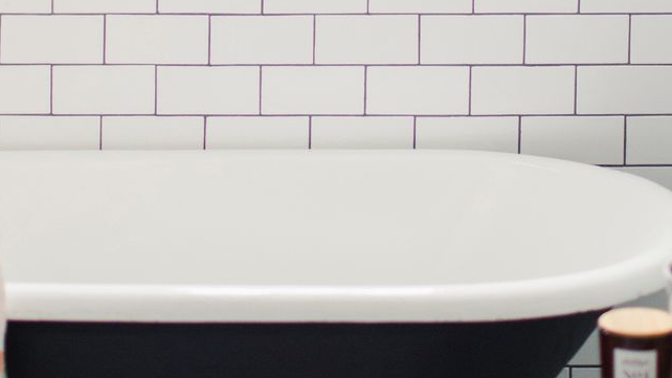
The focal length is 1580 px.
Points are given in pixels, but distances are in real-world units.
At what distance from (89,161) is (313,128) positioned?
17.1 inches

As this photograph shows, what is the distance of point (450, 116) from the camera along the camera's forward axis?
304 cm

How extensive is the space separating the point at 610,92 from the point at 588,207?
31 cm

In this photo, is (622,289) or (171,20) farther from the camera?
(171,20)

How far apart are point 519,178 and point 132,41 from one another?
785mm

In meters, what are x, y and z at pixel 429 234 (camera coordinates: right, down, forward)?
(0.17, 0.08, 2.96)

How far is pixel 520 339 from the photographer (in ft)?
7.18

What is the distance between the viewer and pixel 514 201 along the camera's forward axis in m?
2.88

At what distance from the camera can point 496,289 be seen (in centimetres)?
210

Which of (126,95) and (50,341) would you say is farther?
(126,95)

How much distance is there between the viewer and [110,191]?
116 inches

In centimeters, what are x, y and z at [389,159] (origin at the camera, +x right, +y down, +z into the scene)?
(10, -5, 294)

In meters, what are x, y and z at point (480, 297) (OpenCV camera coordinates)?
(0.19, 0.14, 2.09)

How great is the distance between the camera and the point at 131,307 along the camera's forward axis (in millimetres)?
2087

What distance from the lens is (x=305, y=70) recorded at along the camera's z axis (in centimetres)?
303

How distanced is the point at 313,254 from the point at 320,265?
3cm

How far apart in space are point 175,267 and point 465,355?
0.96 m

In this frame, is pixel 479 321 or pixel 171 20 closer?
pixel 479 321

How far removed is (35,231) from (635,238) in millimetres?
1107

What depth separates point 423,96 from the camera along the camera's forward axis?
3.03 metres

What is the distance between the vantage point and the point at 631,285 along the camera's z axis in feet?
7.11
